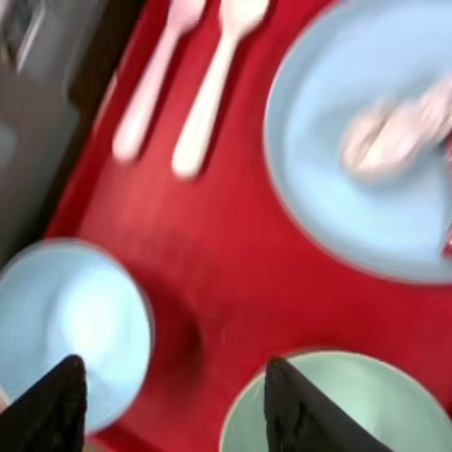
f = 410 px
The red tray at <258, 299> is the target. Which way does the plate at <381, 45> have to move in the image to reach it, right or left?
left

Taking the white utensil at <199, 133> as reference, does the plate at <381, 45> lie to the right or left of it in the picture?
right

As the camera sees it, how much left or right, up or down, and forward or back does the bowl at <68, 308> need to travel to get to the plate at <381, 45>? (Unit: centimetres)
21.3 cm right / 17.8 cm up / 4.3 cm back

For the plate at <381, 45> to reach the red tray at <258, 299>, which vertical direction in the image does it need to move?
down

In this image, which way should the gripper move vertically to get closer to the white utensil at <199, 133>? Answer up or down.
up

